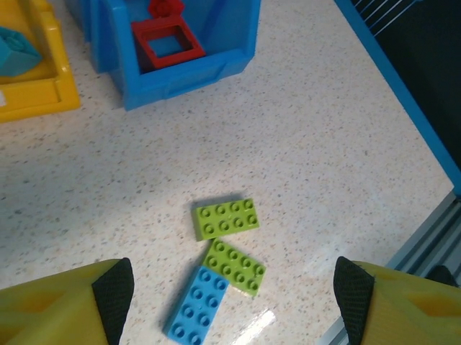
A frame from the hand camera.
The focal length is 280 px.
From the green brick at <221, 219>, the spot where the blue lego at <188, 325> is lies, in the camera's frame, 1.0 in to the left, 3.2 in down and 1.6 in back.
Vertical direction in the photo, the red lego at <148, 30> to the green brick at <221, 219>: down.
Since the red lego at <148, 30> won't move, the green brick at <221, 219> must go to the left in the image to meet it.
